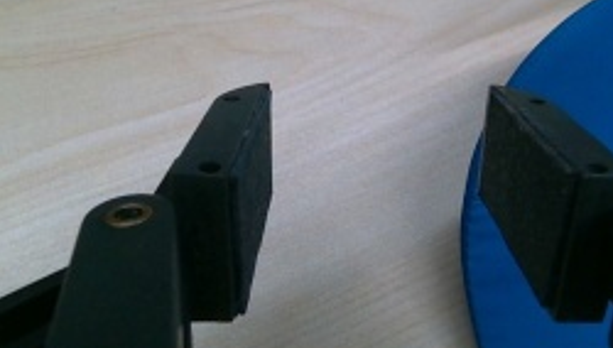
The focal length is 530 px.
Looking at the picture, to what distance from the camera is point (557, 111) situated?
9.1 cm

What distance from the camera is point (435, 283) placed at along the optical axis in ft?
0.454

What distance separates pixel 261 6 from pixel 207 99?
4.1 cm

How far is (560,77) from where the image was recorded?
12.3 centimetres

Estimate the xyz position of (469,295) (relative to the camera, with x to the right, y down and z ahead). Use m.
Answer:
(0.039, 0.028, 0.126)

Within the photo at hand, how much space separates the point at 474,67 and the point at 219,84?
83 millimetres

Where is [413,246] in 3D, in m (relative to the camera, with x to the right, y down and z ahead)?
(0.029, 0.019, 0.142)

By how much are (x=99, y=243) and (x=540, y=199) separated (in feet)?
0.211

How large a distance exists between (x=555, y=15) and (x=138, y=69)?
145mm

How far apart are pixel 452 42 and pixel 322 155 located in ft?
0.208

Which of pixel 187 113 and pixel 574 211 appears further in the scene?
pixel 187 113

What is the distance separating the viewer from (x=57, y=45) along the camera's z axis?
166 mm

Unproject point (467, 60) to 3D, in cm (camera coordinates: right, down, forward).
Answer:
(5.4, -3.8, 17.2)

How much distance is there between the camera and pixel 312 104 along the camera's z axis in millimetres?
161

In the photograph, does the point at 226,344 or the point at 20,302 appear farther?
the point at 226,344

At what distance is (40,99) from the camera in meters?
0.157

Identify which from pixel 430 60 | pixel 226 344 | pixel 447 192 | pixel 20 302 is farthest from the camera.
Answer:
pixel 430 60

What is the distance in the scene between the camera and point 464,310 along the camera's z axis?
5.34 inches

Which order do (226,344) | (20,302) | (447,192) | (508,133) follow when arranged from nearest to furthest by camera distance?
(20,302) < (508,133) < (226,344) < (447,192)

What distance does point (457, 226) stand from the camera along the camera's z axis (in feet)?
0.478

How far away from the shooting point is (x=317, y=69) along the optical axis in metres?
0.167

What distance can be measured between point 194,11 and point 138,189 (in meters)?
0.066

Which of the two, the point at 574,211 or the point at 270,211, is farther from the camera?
the point at 270,211
